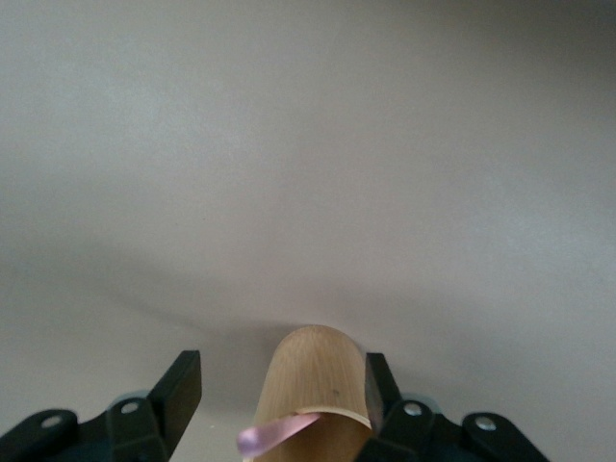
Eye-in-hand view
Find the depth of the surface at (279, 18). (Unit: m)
0.292 m
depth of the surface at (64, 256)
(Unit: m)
0.307 m
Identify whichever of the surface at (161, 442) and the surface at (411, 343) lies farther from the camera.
the surface at (411, 343)
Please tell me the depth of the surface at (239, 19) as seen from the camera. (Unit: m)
0.292 m
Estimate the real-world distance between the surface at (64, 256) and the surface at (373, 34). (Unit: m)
0.311 m
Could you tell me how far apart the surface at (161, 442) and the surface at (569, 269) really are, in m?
0.336 m
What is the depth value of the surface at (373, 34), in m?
0.293 m
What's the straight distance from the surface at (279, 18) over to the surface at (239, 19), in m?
0.032 m
